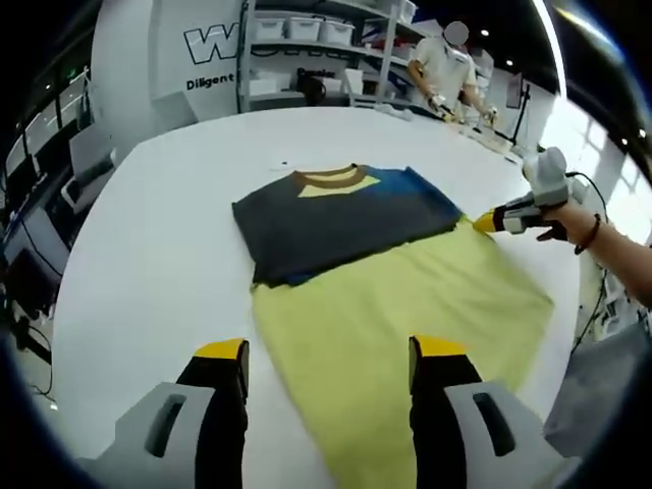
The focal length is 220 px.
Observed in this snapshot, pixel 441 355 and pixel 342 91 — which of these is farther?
pixel 342 91

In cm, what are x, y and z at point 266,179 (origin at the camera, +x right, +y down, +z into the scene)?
(-11.0, -11.0, 34.9)

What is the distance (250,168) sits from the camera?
1.234 feet

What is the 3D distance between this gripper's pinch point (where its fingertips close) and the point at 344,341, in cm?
5.9

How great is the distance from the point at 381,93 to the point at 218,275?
2.643 meters

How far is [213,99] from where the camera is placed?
1.703 m

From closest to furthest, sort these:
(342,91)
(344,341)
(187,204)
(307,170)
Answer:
(344,341) → (187,204) → (307,170) → (342,91)

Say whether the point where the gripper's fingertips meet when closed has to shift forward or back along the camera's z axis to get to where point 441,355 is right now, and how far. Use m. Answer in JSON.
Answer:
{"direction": "back", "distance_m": 0.046}

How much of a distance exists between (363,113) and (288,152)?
2.102 feet

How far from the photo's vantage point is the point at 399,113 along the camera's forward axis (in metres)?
0.917

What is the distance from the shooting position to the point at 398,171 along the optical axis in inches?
16.14

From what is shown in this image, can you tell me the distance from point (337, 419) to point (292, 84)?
2641mm

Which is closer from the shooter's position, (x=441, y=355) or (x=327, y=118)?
(x=441, y=355)

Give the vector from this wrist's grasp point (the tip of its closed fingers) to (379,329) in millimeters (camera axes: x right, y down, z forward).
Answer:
(47, 27, 57)

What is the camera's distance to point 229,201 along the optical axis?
0.299 meters

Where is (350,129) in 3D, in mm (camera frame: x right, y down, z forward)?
(65, -360, 613)

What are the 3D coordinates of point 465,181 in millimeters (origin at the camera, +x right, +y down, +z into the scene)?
(340, -157, 453)

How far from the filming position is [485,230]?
0.964ft

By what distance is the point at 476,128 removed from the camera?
1418mm

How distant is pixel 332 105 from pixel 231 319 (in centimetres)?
226.5

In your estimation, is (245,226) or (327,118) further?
(327,118)

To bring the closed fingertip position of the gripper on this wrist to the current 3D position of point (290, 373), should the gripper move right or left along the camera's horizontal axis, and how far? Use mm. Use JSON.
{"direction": "left", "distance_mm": 29}

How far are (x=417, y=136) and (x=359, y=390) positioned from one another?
2.697ft

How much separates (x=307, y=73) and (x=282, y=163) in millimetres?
2555

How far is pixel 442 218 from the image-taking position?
11.95 inches

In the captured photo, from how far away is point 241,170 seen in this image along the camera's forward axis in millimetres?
368

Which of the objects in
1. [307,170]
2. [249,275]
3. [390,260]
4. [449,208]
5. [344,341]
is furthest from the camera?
[307,170]
